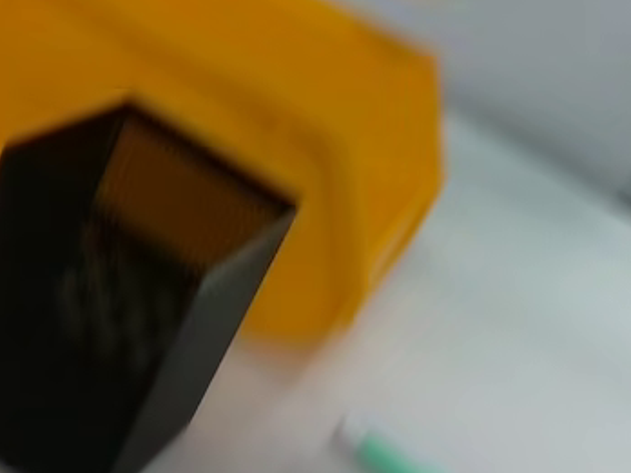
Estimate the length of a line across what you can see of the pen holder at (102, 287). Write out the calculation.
Real span ≈ 12.2 cm
Edges: (4, 464), (177, 131)
Apparent span = √((177 − 4)² + (464 − 131)²) = 375 px
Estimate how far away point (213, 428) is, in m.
0.421
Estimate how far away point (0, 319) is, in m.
0.337
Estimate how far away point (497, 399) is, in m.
0.528
